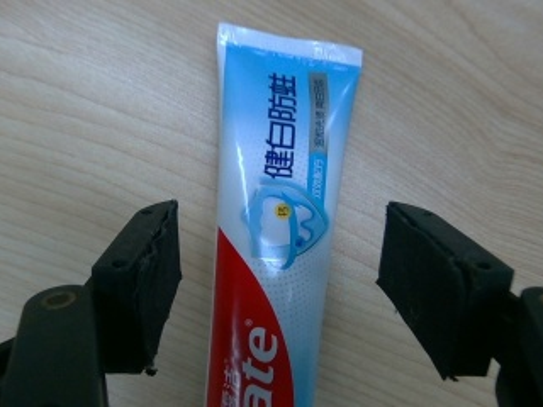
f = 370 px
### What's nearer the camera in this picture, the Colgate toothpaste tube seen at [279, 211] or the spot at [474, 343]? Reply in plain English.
The nearer one is the spot at [474, 343].

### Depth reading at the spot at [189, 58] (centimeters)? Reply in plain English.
Its depth is about 14.6 cm.

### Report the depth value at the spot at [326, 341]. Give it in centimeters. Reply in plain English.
Estimated at 15.4 cm.

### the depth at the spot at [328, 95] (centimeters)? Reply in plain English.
It's about 14.3 cm away.

